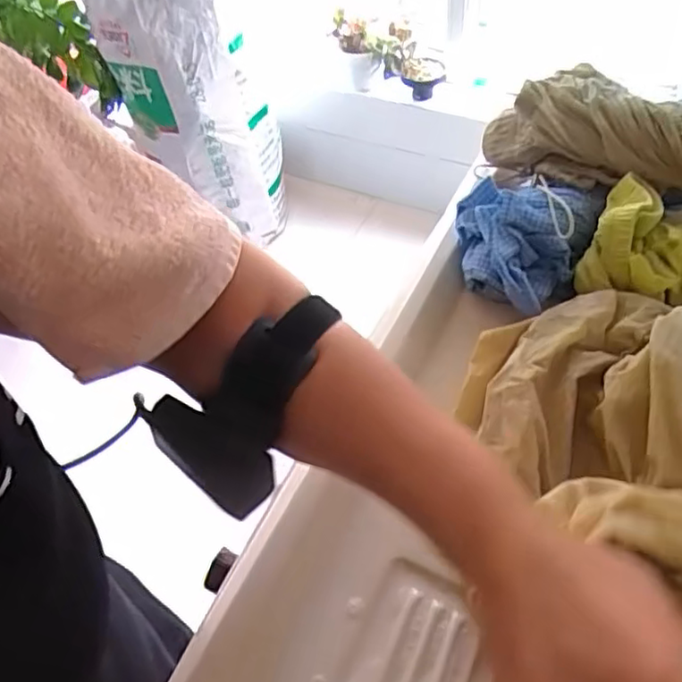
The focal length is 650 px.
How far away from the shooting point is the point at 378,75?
1.654 metres

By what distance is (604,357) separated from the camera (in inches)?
16.90

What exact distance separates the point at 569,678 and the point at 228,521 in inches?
11.77

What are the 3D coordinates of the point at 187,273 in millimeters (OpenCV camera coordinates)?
(-66, -29, 282)

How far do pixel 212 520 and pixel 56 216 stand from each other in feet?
1.110

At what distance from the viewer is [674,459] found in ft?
1.239

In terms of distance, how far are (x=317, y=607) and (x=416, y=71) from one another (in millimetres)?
1548

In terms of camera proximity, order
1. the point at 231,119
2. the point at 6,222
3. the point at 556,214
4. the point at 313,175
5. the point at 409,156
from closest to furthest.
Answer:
the point at 6,222
the point at 556,214
the point at 231,119
the point at 409,156
the point at 313,175

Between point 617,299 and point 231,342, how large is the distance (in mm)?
284

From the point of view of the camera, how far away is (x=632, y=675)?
264 mm

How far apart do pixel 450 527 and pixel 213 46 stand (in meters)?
1.425

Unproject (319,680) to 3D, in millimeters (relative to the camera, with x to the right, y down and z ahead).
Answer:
(-11, 185, 369)

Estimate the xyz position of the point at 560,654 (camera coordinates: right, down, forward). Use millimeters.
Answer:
(92, 130, 275)

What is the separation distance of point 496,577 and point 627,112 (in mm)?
377

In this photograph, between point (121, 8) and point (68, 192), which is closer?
point (68, 192)

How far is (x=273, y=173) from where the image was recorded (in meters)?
1.911

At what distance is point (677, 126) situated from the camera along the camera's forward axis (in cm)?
46.6

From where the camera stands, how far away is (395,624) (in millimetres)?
387

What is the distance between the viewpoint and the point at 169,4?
1.363m

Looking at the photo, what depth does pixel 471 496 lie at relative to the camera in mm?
295

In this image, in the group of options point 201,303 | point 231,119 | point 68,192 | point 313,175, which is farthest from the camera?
point 313,175

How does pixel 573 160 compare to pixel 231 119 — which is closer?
pixel 573 160

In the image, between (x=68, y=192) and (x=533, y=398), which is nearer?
(x=68, y=192)
